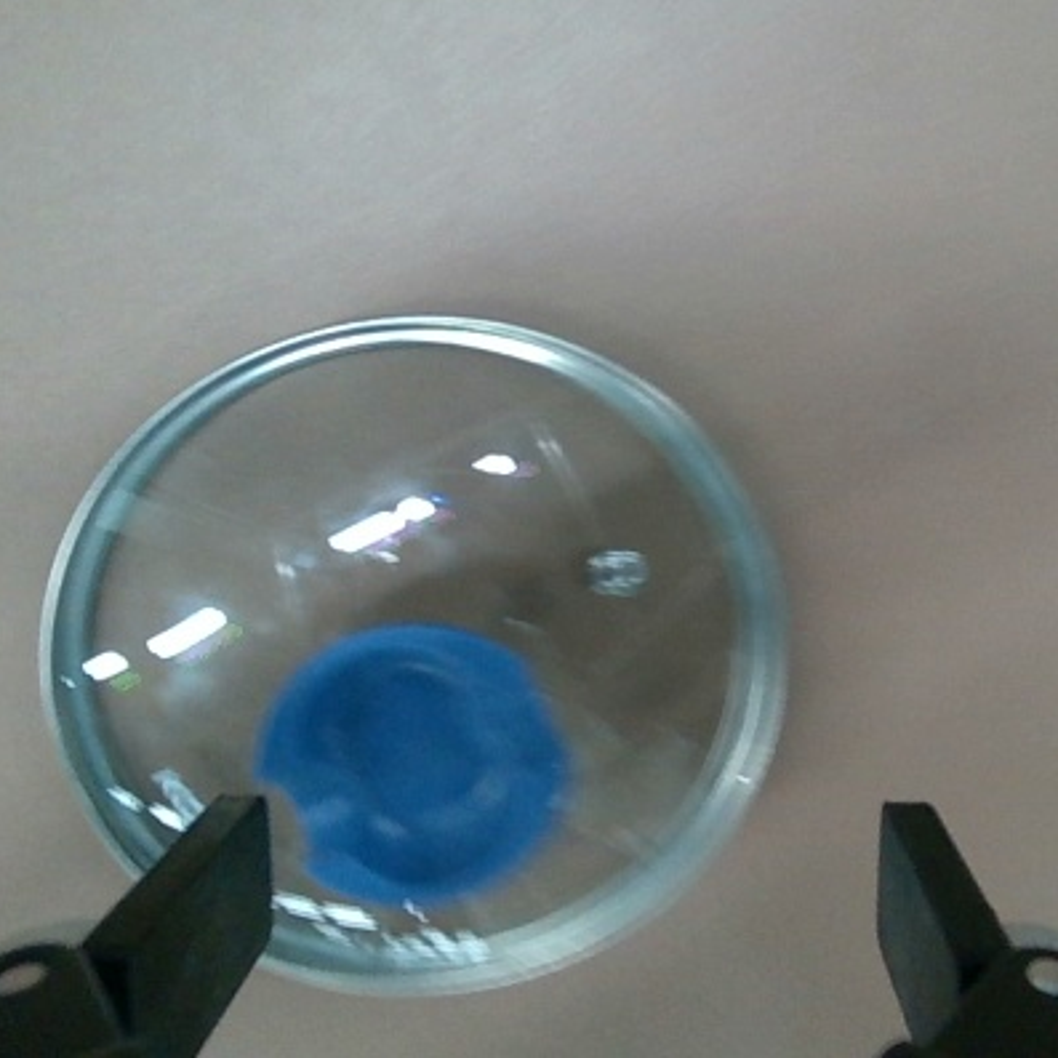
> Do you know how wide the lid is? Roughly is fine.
0.17 m.
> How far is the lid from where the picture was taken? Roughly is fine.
0.24 m.
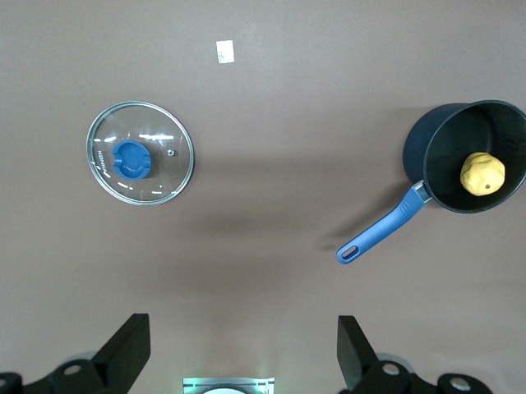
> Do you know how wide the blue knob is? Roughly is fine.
0.05 m.
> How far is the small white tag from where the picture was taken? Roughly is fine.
0.48 m.
